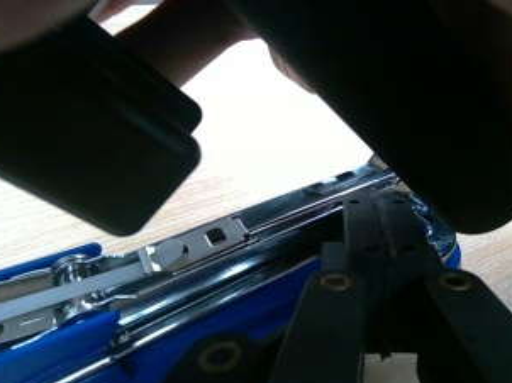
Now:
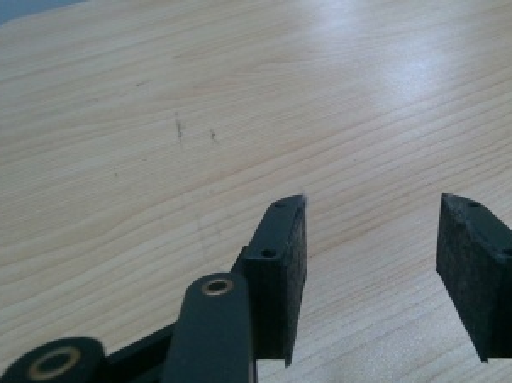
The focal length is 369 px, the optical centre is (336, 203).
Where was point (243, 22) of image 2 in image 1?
out of view
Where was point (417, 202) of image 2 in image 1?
out of view
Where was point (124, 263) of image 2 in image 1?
out of view
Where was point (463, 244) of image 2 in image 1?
on the gripper
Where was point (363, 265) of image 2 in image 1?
out of view
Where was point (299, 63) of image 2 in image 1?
out of view
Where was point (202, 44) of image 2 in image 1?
out of view
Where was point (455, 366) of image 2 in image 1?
out of view
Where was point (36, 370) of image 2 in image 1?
on the gripper
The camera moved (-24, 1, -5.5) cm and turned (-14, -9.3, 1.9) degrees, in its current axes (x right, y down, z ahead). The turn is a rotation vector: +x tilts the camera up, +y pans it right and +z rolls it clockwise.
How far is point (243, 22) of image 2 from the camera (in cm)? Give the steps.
Same point in image 1: out of view, so can't triangulate
Depth ≈ 33.7 cm
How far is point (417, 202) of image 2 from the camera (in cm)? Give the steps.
Same point in image 1: out of view, so can't triangulate
Depth ≈ 19.4 cm
